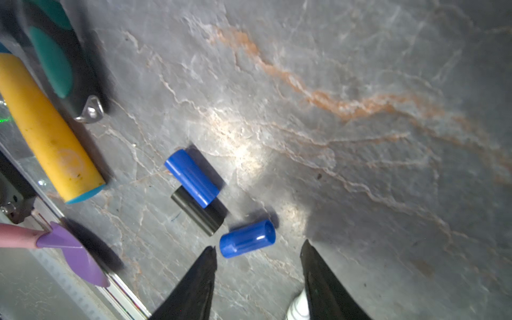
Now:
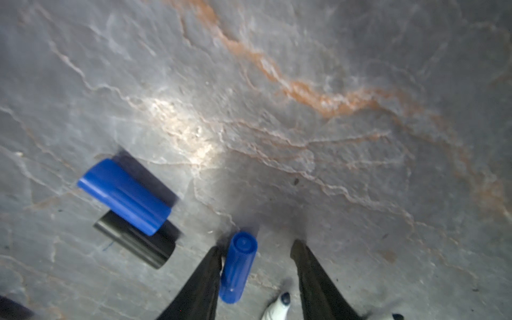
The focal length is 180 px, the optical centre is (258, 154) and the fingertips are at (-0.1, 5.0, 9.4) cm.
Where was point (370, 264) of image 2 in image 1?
[401, 273]
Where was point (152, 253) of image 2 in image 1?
[208, 221]
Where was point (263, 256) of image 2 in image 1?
[290, 245]
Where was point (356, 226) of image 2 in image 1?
[381, 227]
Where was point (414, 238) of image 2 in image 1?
[454, 250]
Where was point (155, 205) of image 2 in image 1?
[209, 186]
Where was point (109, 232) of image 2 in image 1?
[179, 202]
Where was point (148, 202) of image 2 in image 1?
[205, 183]
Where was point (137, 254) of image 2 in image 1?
[196, 222]
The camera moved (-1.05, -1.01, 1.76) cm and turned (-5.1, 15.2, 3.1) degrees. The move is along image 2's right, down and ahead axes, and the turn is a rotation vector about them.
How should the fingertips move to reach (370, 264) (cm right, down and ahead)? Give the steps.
In image 1: (401, 273)
Lens distortion: small
Without the rotation = (401, 273) rotated by (5.1, -15.2, -3.1) degrees = (335, 231)
Parallax in x = 335 - 370 = -35 px
Pixels from centre = 335 - 258 = 77 px
Depth = (focal length * move right - pixels from centre * move ahead) / parallax = (180 * (-1.05) - 77 * 1.76) / (-35) = (-189 - 135.52) / (-35) = -324.52 / (-35) = 9.3 cm
Right of the camera ~ 5.7 cm
Down from the camera ~ 5.3 cm
From the fingertips = (right, down, depth) - fingertips = (5.7, 5.3, 9.3) - (-0.1, 5.0, 9.4) = (5.8, 0.3, -0.1) cm
Between the fingers? no
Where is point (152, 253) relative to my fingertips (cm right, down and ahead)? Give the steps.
In image 1: (208, 221)
Lens distortion: small
Without the rotation = (208, 221) rotated by (5.1, -15.2, -3.1) degrees = (157, 214)
Parallax in y = 214 - 253 = -39 px
Pixels from centre = 214 - 154 = 60 px
Depth = (focal length * move down - pixels from centre * move ahead) / parallax = (180 * (-1.01) - 60 * 1.76) / (-39) = (-181.8 - 105.6) / (-39) = -287.4 / (-39) = 7.4 cm
Right of the camera ~ -4.4 cm
Down from the camera ~ 3.8 cm
From the fingertips = (right, down, depth) - fingertips = (-4.4, 3.8, 7.4) - (-0.1, 5.0, 9.4) = (-4.3, -1.2, -2.0) cm
Between the fingers? no
